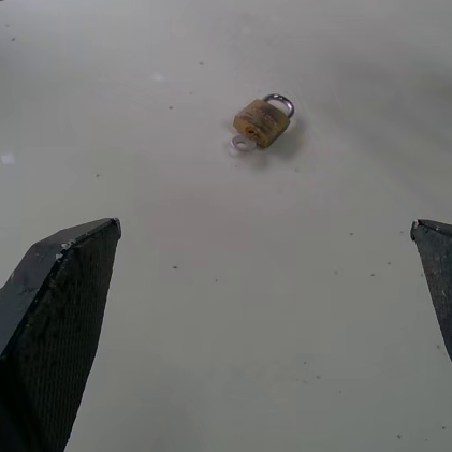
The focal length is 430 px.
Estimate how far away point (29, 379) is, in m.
0.059
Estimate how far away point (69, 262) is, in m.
0.072
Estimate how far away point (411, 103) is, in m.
0.275
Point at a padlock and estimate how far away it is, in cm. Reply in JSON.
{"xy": [260, 124], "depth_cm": 22.5}
